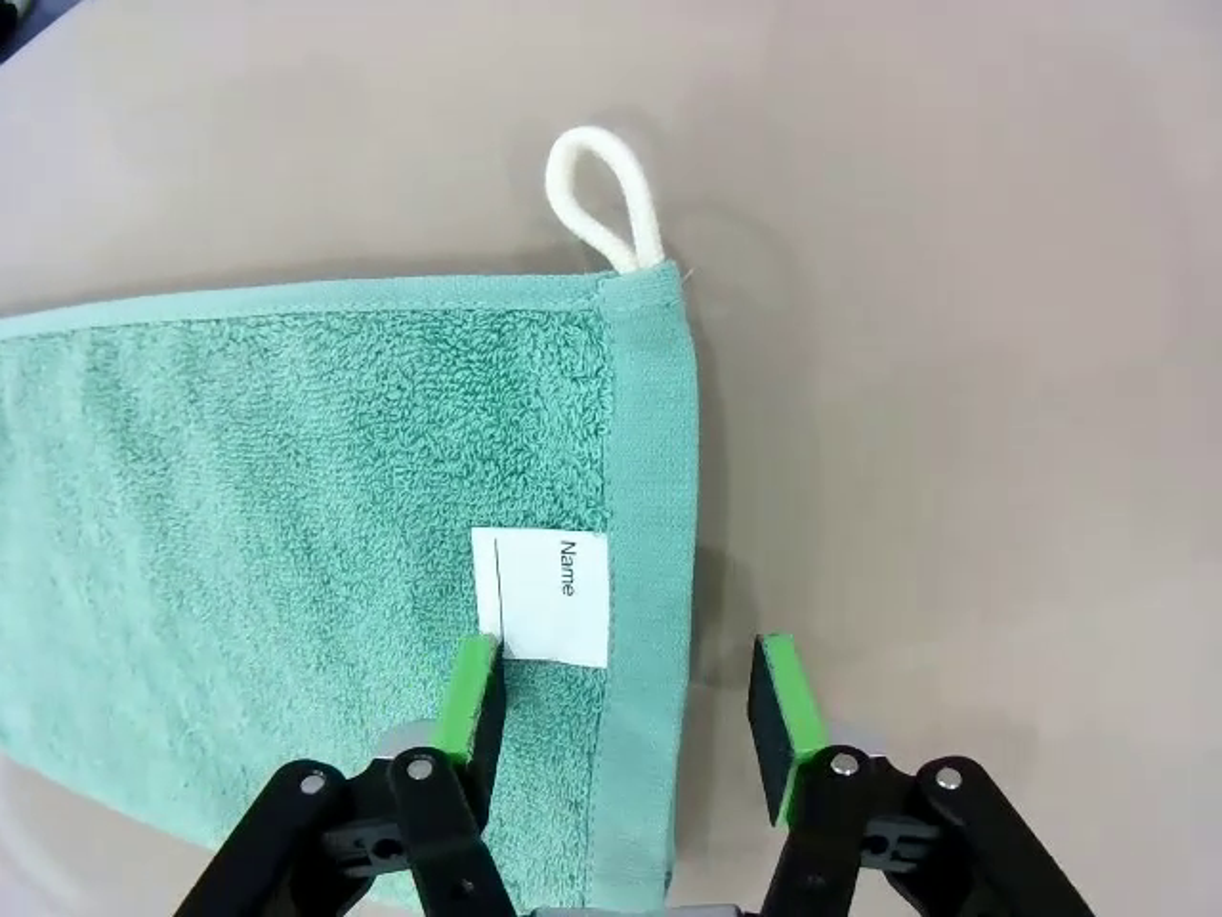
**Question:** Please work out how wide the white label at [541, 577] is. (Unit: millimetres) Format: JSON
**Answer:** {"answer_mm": 28}

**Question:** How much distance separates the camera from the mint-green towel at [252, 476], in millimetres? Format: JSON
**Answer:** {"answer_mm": 153}

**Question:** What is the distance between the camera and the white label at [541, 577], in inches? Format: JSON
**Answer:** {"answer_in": 5.6}

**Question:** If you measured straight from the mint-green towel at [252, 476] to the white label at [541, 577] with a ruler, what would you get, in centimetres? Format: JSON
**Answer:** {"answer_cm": 7.7}

